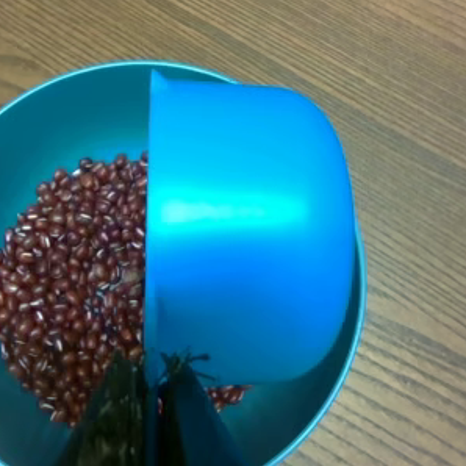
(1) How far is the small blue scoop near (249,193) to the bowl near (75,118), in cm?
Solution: 14.0
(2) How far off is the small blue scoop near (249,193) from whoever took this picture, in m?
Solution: 0.107
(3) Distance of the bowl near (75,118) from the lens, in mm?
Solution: 229
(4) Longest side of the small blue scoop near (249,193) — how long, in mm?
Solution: 73
